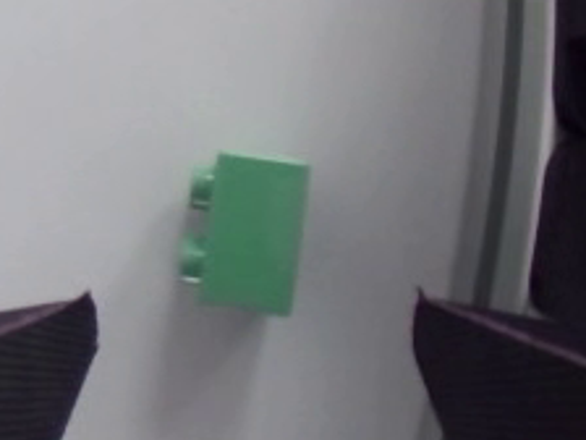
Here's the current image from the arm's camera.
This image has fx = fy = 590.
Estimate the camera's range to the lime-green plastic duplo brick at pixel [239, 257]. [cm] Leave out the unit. 11.6
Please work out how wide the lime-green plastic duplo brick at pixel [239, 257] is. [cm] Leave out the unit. 1.8
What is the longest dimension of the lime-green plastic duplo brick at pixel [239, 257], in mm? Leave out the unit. 29
